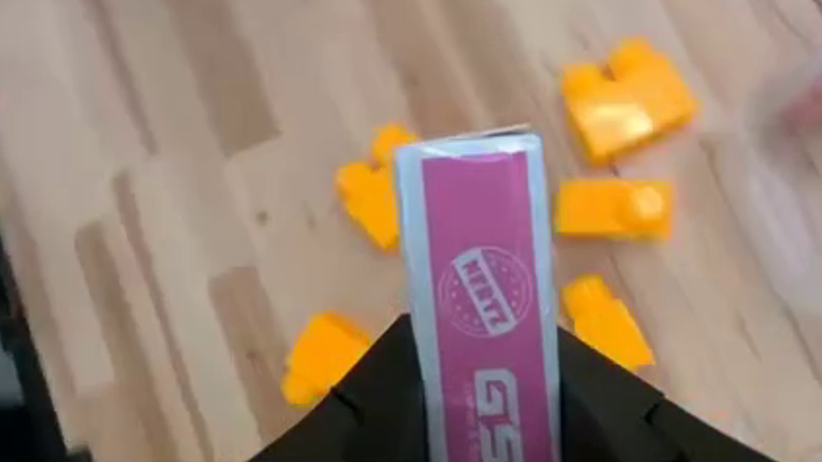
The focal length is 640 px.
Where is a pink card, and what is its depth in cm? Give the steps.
Location: (482, 349)
Edge pixels: (419, 366), (557, 353)
Size in the image = √((557 - 419)² + (366 - 353)²) = 139 px
True size ≈ 1.8 cm
Depth = focal length × true size / size in the image = 640 × 1.8 / 139 = 8.3 cm
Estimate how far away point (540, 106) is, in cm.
41.0
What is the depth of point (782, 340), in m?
0.370
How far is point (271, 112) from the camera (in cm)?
44.3
